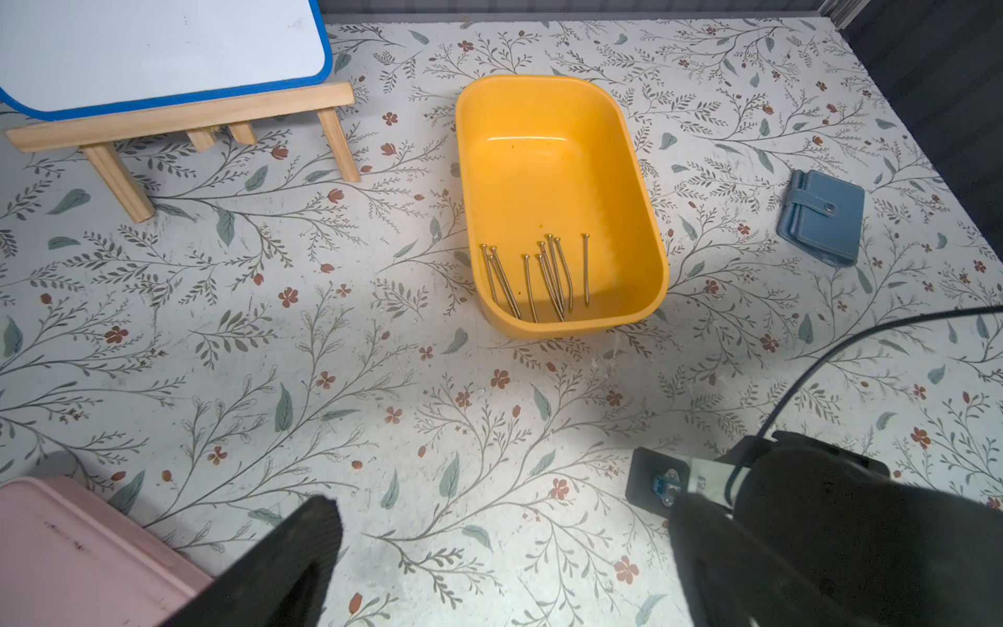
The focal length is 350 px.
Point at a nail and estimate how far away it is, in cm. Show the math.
Pixel: (555, 238)
Opposite edges: (558, 237), (571, 309)
Size in pixels = √((571 - 558)² + (309 - 237)²) = 73 px
Actual size ≈ 7.4 cm
Depth = focal length × actual size / size in pixels = 350 × 7.4 / 73 = 35.5 cm
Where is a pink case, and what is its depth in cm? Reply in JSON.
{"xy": [85, 569], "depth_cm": 20.9}
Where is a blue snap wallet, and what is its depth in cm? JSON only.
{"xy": [823, 203], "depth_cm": 40.3}
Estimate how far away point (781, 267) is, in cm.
39.1
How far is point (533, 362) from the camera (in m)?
0.318
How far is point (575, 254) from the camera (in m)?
0.359
